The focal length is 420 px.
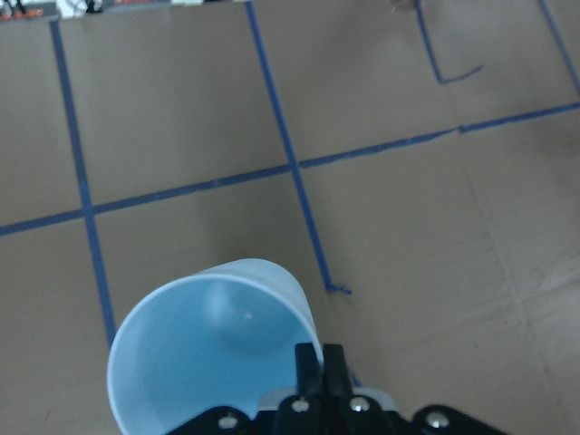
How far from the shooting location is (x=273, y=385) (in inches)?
7.97

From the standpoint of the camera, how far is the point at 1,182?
1.487ft

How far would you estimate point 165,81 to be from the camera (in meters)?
0.51

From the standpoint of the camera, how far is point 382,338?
0.49 meters

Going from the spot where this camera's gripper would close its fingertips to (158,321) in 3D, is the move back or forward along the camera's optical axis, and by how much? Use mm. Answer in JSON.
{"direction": "forward", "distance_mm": 21}

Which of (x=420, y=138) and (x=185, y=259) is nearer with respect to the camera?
(x=185, y=259)

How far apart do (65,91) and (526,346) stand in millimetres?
638

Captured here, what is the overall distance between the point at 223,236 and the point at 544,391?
0.43m

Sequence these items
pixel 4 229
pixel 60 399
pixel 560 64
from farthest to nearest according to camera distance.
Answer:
pixel 560 64 > pixel 4 229 > pixel 60 399

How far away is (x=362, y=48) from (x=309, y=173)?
0.651ft

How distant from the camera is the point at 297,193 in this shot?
1.690 ft

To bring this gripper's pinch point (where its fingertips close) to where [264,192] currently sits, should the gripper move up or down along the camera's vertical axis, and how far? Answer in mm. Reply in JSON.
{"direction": "up", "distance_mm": 90}

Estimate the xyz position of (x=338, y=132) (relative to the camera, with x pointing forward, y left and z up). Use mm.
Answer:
(541, -59, 111)

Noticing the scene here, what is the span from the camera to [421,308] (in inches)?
20.19

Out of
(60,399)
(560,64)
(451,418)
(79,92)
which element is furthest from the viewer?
(560,64)

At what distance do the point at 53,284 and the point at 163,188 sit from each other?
15.1cm

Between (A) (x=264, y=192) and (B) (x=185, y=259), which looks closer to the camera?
(B) (x=185, y=259)

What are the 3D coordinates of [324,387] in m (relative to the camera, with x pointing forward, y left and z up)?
(0.130, -0.010, -0.052)

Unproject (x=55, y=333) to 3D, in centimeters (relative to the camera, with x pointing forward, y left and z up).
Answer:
(42.6, 24.0, -11.6)

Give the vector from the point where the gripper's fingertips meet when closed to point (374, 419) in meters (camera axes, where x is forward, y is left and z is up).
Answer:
(-0.053, -0.009, 0.006)

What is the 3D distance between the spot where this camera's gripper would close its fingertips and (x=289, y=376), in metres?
0.05

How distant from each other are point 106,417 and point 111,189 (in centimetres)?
23.6

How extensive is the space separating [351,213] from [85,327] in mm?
323

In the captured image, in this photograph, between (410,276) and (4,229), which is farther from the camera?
(410,276)

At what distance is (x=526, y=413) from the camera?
50.7 centimetres

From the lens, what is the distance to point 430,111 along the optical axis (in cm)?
57.4

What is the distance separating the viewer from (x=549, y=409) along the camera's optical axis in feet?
1.68
